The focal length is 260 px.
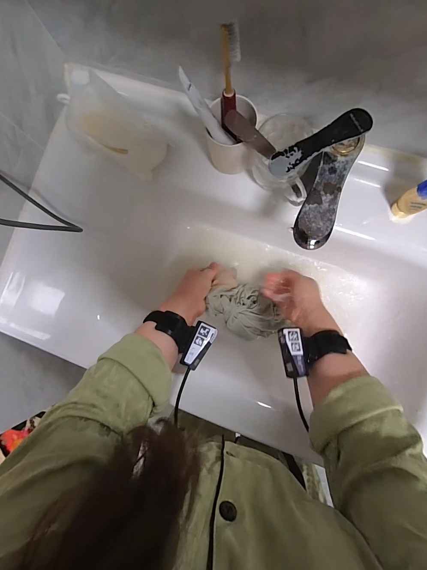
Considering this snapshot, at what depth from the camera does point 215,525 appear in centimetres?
22.4

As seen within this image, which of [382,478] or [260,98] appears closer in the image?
[382,478]

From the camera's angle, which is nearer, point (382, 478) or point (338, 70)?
point (382, 478)

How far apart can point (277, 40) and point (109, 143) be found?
10.86 inches

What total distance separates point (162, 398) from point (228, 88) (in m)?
0.408

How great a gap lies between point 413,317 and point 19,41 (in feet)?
2.481

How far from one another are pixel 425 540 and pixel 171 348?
310mm

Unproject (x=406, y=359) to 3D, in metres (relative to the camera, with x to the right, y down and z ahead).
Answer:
(0.341, 0.132, 0.466)

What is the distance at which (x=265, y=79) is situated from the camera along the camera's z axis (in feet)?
1.124

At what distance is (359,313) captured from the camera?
0.545 metres

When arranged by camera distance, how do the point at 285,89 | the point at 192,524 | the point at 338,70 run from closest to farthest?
the point at 192,524
the point at 338,70
the point at 285,89

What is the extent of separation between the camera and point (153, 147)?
16.72 inches

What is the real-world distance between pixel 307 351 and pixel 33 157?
54.3 cm

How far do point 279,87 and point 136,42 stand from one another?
0.664 feet

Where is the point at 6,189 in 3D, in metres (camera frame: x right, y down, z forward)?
(-0.330, -0.153, 0.420)

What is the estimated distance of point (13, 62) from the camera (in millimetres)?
370

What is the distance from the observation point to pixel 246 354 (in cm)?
54.7

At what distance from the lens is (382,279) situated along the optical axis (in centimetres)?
53.1

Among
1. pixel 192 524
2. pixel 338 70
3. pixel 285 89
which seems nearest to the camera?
pixel 192 524

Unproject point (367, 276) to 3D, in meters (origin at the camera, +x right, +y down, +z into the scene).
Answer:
(0.322, -0.018, 0.551)

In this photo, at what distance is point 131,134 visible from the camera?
0.410 meters

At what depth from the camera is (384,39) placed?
255 millimetres

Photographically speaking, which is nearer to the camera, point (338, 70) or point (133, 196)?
point (338, 70)
